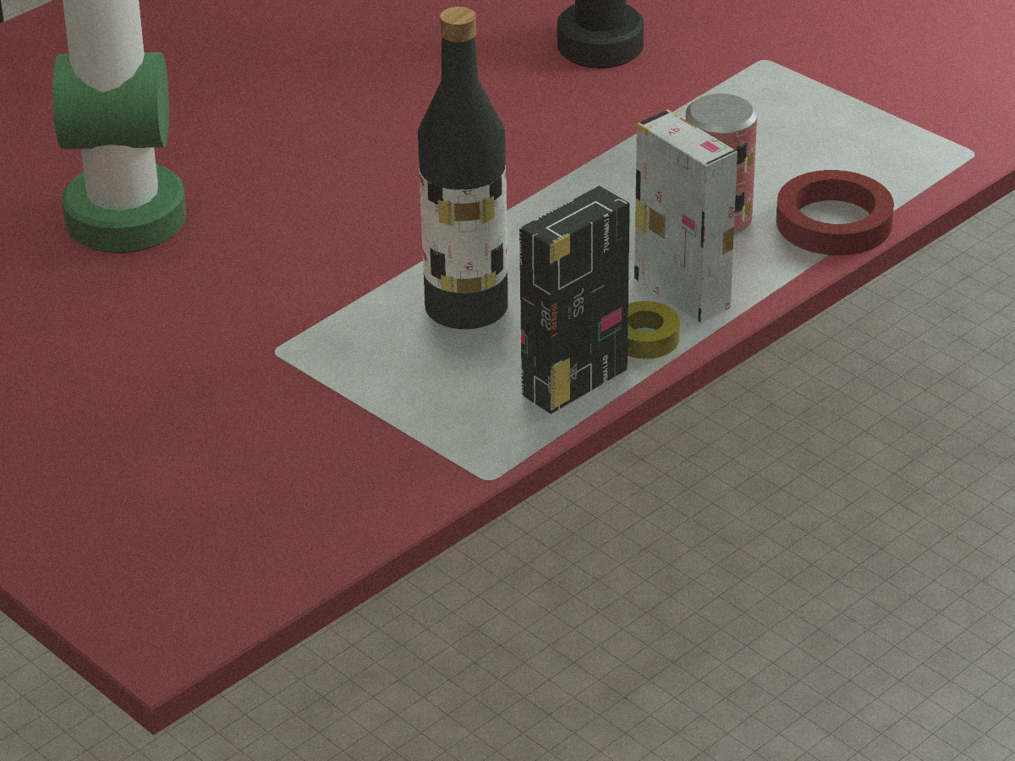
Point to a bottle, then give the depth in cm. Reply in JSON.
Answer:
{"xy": [463, 188], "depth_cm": 234.4}

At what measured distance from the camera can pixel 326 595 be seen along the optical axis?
7.069 ft

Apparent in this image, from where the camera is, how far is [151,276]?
2511 millimetres

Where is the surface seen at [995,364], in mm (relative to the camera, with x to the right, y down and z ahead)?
(700, -22, 3871)

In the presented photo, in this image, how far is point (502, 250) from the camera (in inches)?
94.85

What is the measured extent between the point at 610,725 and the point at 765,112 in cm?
91.4

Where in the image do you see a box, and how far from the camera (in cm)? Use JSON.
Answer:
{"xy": [574, 298], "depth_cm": 228.3}

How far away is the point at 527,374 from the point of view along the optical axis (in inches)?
91.91

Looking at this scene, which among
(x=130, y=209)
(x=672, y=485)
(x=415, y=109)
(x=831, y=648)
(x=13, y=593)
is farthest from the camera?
(x=672, y=485)

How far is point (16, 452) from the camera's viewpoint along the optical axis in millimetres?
2305

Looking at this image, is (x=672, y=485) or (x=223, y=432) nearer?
(x=223, y=432)

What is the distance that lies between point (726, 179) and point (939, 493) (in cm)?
138.2

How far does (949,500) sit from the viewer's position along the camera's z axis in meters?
3.634

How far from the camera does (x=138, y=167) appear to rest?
2.518 meters

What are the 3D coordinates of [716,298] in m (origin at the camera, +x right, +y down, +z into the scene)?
(0.189, -0.074, 2.434)

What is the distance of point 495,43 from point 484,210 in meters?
0.519

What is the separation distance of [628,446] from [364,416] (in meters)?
1.429

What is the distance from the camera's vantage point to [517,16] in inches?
113.55

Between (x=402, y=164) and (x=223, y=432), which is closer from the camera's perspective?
(x=223, y=432)
